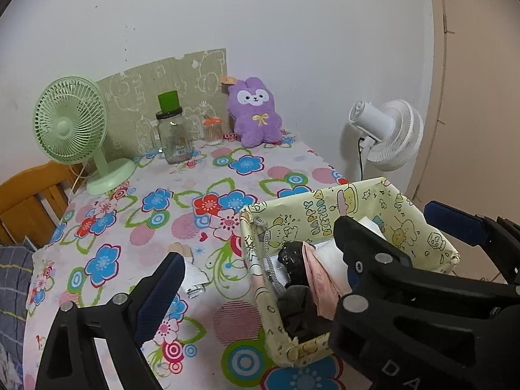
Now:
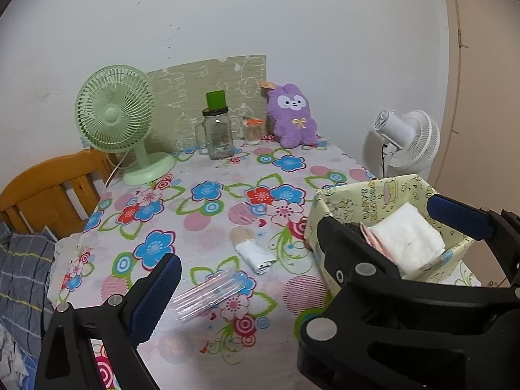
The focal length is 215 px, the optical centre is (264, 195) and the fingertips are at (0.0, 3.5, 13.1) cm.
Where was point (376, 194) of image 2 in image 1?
[326, 205]
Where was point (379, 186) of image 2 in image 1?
[329, 196]
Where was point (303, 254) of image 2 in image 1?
[241, 274]
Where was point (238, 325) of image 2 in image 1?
[167, 350]
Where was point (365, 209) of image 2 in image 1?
[312, 223]
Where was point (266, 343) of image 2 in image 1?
[192, 372]
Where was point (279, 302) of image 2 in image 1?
[208, 330]
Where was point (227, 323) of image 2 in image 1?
[157, 347]
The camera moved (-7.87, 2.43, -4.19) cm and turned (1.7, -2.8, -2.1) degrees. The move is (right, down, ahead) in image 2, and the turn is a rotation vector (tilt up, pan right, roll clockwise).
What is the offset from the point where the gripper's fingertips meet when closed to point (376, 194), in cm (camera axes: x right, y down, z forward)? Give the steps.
Same point in image 1: (326, 205)
Lens distortion: too large to triangulate
Depth by eye ≈ 28.5 cm
Right of the camera ≈ 16.3 cm
Down from the camera ≈ -0.2 cm
From the fingertips = (right, down, depth) − fingertips = (16.3, -0.2, 28.5) − (0.0, 3.5, 13.1) = (16.3, -3.7, 15.4) cm
If I closed now, would that point be between the fingertips? no
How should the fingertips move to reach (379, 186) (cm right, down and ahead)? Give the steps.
Same point in image 1: (329, 196)
Lens distortion: too large to triangulate
Depth by eye ≈ 27.9 cm
Right of the camera ≈ 16.5 cm
Down from the camera ≈ -1.3 cm
From the fingertips = (right, down, depth) − fingertips = (16.5, -1.3, 27.9) − (0.0, 3.5, 13.1) = (16.5, -4.8, 14.8) cm
If I closed now, would that point be between the fingertips? no
